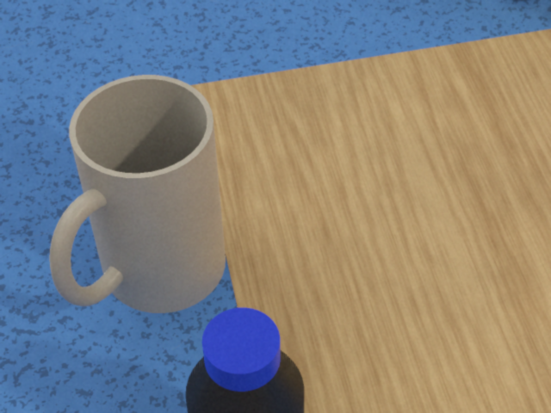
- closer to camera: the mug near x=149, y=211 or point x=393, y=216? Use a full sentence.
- Out of the mug near x=149, y=211 and point x=393, y=216, closest to the camera is the mug near x=149, y=211.
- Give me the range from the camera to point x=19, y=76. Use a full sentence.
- Point x=19, y=76 lies at roughly 678 millimeters from the camera.
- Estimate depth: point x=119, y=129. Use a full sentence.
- Along the camera's viewing axis, point x=119, y=129 is 533 millimeters out.
